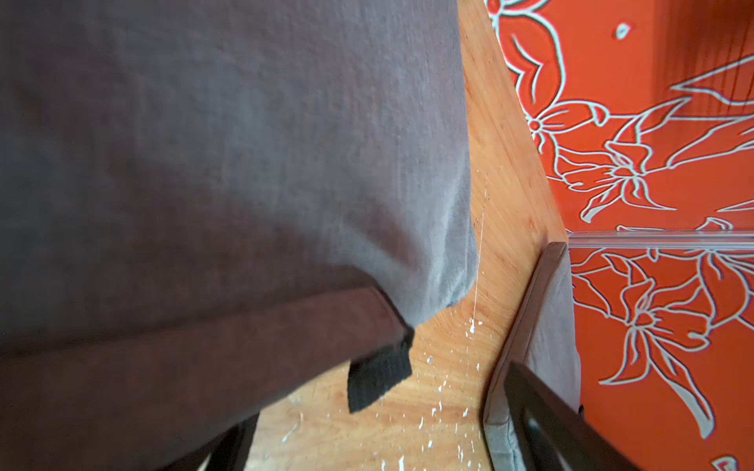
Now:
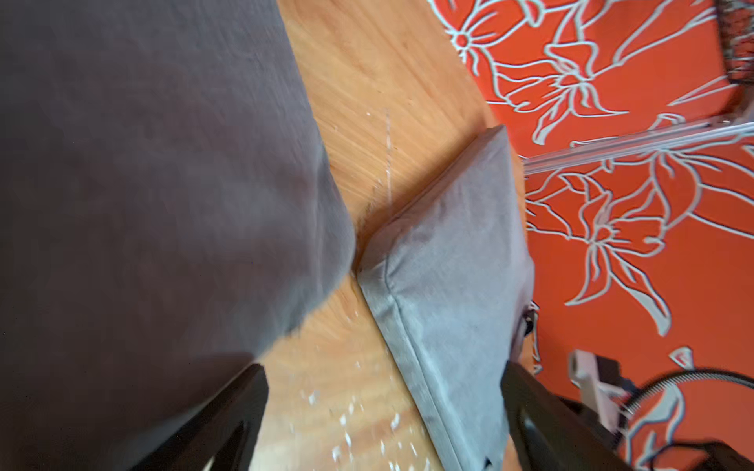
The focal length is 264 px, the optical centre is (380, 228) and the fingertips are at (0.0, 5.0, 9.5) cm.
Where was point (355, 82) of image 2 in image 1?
[474, 148]
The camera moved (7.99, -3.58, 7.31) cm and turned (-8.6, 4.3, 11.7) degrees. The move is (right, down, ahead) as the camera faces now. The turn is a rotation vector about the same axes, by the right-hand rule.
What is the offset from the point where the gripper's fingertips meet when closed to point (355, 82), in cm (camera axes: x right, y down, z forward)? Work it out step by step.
Same point in image 1: (474, 148)
Lens distortion: small
With the camera's turn undone = (474, 148) rotated by (8.6, -4.3, -11.7) degrees = (435, 88)
Parallax in x = 435 - 355 = 80 px
Pixels from centre = 435 - 380 = 55 px
Depth = (focal length * move right - pixels from centre * move ahead) / parallax = (264 * 7.99 - 55 * 7.31) / 80 = (2109.36 - 402.05) / 80 = 1707.31 / 80 = 21.3 cm
Right of the camera ≈ -2.0 cm
Down from the camera ≈ -11.0 cm
Offset = (right, down, depth) - fingertips = (-2.0, -11.0, 21.3) - (0.0, 5.0, 9.5) = (-2.0, -16.0, 11.8) cm
Would closing now pinch that exact spot? no
